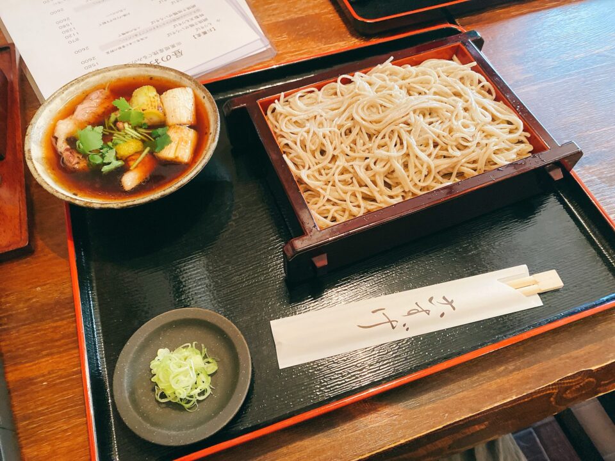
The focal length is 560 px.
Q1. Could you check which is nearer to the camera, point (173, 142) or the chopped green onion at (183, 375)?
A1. The chopped green onion at (183, 375) is in front.

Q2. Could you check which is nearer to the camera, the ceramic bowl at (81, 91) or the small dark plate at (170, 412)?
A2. The small dark plate is in front.

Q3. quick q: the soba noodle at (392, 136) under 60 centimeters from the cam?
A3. yep

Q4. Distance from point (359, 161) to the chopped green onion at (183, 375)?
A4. Approximately 20.0 centimeters.

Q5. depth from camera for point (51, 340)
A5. 38.6 centimeters from the camera.

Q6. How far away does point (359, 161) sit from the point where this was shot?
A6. Close to 42.6 centimeters.

